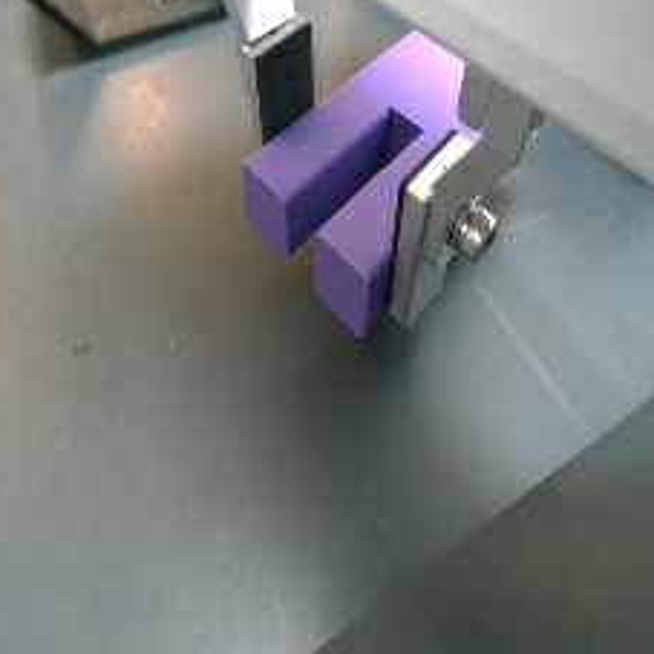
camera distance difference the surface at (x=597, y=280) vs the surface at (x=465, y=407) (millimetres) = 24
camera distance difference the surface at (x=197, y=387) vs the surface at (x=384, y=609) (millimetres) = 32
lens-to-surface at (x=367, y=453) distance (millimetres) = 134
